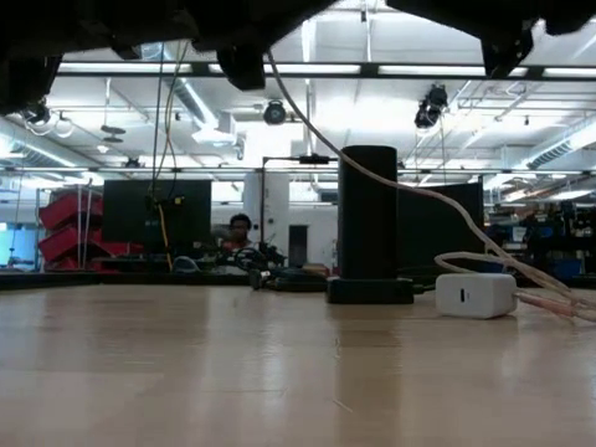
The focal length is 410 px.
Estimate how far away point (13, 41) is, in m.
0.200
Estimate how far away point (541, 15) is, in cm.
22.5
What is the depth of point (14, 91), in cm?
24.6
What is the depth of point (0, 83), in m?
0.208
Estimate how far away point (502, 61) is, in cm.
26.2
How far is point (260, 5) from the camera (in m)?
0.193
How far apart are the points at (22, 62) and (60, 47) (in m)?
0.054
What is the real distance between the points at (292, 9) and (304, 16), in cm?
1.0
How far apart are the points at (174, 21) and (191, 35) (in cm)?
1.3
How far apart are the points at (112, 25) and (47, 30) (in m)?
0.032
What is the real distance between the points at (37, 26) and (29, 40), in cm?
1.1
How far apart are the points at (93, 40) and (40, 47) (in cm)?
2.8
